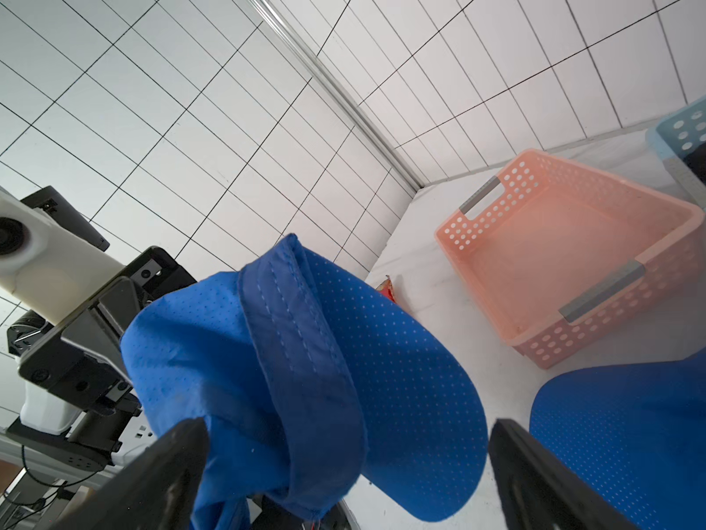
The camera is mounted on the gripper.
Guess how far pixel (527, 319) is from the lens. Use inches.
I'd estimate 17 in.
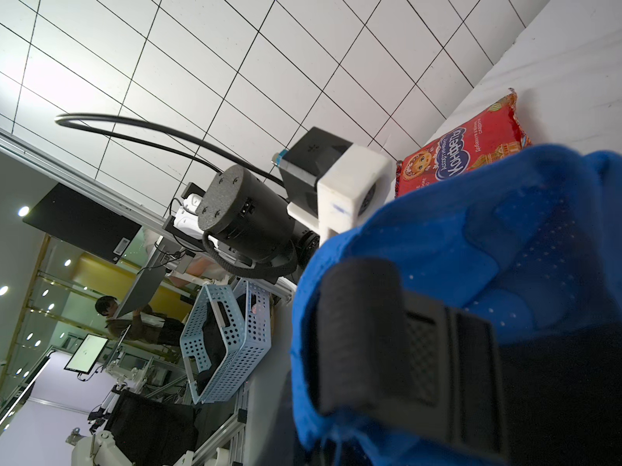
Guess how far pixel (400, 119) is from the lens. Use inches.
I'd estimate 25 in.
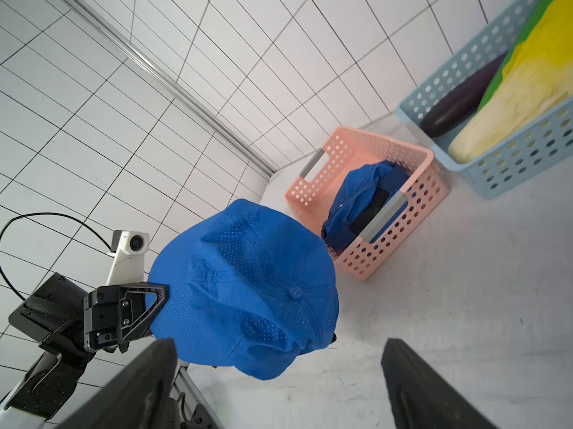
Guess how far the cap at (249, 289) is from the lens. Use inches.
I'd estimate 8 in.
